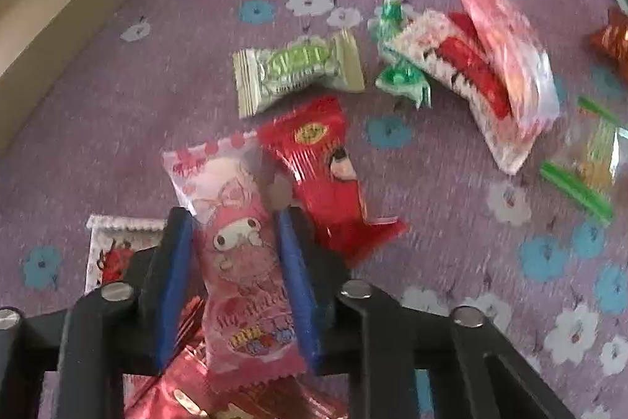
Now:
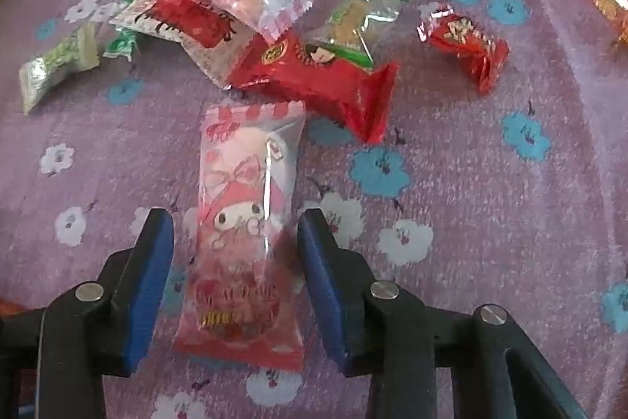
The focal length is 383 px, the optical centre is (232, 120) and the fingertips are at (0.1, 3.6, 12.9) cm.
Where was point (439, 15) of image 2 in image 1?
out of view
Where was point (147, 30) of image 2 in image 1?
[439, 75]
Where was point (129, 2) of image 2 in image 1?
[397, 24]
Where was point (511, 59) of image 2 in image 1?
out of view
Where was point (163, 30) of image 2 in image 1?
[459, 82]
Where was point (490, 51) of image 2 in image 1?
out of view
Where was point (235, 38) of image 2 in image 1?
[516, 116]
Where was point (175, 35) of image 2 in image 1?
[472, 93]
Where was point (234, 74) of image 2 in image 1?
[517, 157]
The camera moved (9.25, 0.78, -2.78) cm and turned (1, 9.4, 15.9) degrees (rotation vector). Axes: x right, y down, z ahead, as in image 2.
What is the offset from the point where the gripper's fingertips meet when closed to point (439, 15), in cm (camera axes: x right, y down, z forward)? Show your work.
In image 1: out of view, so can't triangulate
Depth by eye ≈ 14.7 cm
Right of the camera ≈ 9.2 cm
Down from the camera ≈ -4.6 cm
From the fingertips = (right, down, depth) − fingertips = (9.2, -4.6, 14.7) − (0.1, 3.6, 12.9) = (9.1, -8.2, 1.8) cm
Would the fingertips close on that exact spot? no
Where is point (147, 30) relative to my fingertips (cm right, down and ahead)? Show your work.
In image 1: (439, 75)
Lens distortion: too large to triangulate
Depth by eye ≈ 17.3 cm
Right of the camera ≈ -4.0 cm
Down from the camera ≈ -4.2 cm
From the fingertips = (right, down, depth) − fingertips = (-4.0, -4.2, 17.3) − (0.1, 3.6, 12.9) = (-4.1, -7.8, 4.4) cm
Would the fingertips close on that exact spot? no
